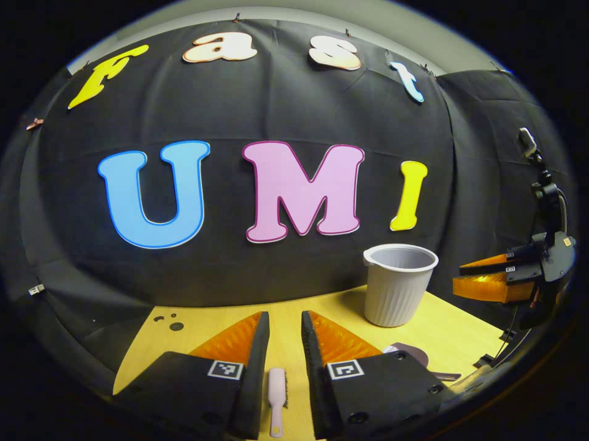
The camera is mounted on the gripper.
sensor-to-pixel (325,176) distance = 21 inches.
distance pixel (326,141) to pixel (257,108) = 8 inches.
camera depth of pixel (326,141) = 20 inches.
pixel (257,108) depth (from camera) = 17 inches.
straight-line distance pixel (146,212) to pixel (325,176) = 19 inches.
distance camera to pixel (256,221) = 20 inches.
pixel (146,212) observed depth = 16 inches.
